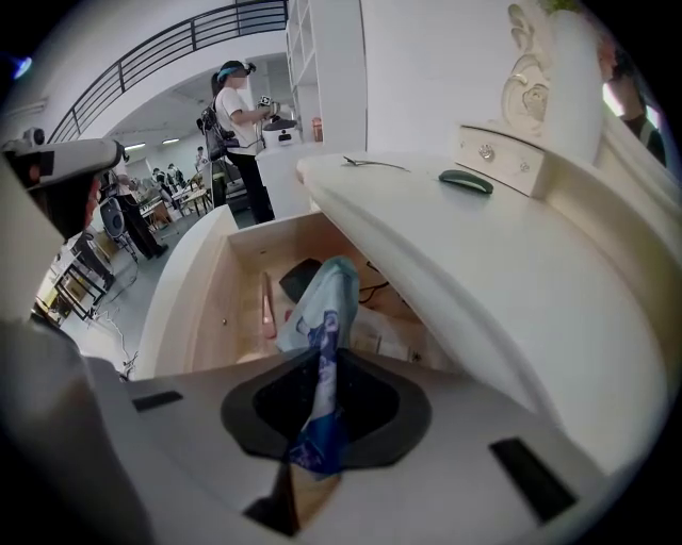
Q1. What's the distance to the spot at pixel (404, 329) from the camera position? (Unit: inches) Return JSON.
A1. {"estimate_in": 6.7}

Q2. Give the pixel coordinates of a blue-and-white packet. Return JSON.
A2. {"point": [326, 294]}

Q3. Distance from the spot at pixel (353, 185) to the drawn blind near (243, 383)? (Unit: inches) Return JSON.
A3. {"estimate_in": null}

Q4. Give a pixel on the open drawer, and its distance along the optical axis in inches. Return JSON.
A4. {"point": [196, 286], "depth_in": 4.8}

